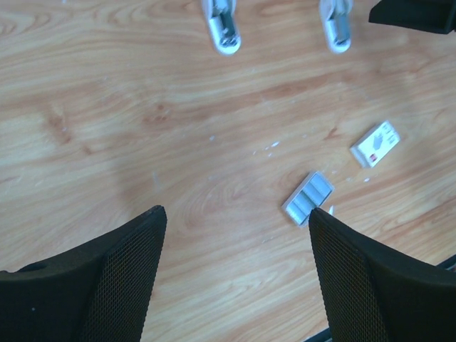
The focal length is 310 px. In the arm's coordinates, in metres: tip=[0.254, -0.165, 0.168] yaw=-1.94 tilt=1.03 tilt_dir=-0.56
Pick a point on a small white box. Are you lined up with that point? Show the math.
Small white box: at (369, 149)
Where the gripper would land if lowered vertically: (187, 212)
Offset right in the picture: about 0.203 m
Offset up in the picture: about 0.076 m
Picture right, in the arm's axes = (cos(yaw), sin(yaw)) = (cos(-1.94), sin(-1.94)) = (-0.361, -0.933)
Picture up, in the arm's axes = (-sin(yaw), cos(yaw)) = (0.933, -0.361)
Move = offset right * picture right + offset up * picture up = 0.203 * (-0.361, -0.933) + 0.076 * (0.933, -0.361) = (-0.002, -0.217) m
New position = tip + move = (0.254, -0.165) + (-0.002, -0.217) = (0.252, -0.382) m
Distance to move = sqrt((-0.002)^2 + (-0.217)^2) = 0.217 m
Lined up (within 0.02 m)? 0.217 >= 0.02, so no
